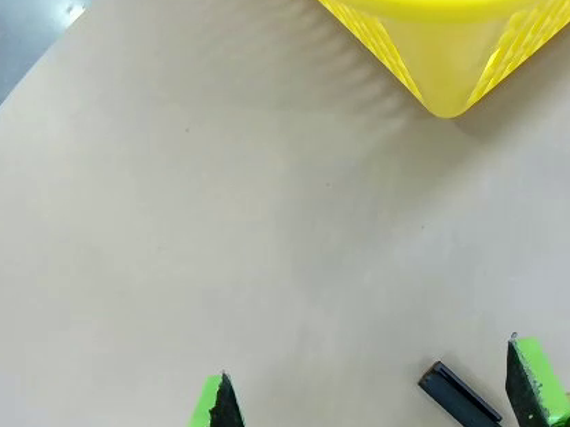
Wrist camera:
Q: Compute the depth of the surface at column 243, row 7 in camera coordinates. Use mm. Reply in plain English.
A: Seen from the camera, the surface at column 243, row 7 lies at a depth of 288 mm.
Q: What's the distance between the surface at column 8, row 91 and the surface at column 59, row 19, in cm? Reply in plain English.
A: The 3D distance between the surface at column 8, row 91 and the surface at column 59, row 19 comes to 31.0 cm.
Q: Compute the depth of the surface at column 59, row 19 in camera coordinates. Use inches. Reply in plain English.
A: The camera is separated from the surface at column 59, row 19 by 60.4 in.
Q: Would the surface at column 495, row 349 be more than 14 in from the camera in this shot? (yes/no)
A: No.
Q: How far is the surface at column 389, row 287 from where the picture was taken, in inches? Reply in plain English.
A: In this image, the depth of the surface at column 389, row 287 is roughly 9.6 in.
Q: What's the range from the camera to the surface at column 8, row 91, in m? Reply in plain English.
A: The depth of the surface at column 8, row 91 is 1.564 m.
